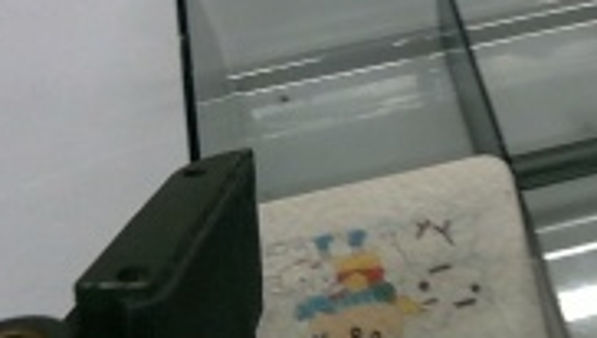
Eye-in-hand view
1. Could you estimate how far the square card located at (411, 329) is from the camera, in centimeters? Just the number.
14.4
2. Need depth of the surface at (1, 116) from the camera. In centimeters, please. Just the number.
20.9
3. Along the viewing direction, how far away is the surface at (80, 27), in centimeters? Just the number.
22.0
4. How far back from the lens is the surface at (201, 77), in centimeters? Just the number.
15.7
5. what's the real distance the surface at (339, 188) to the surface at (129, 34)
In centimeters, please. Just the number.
9.6
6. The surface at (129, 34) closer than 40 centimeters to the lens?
Yes.
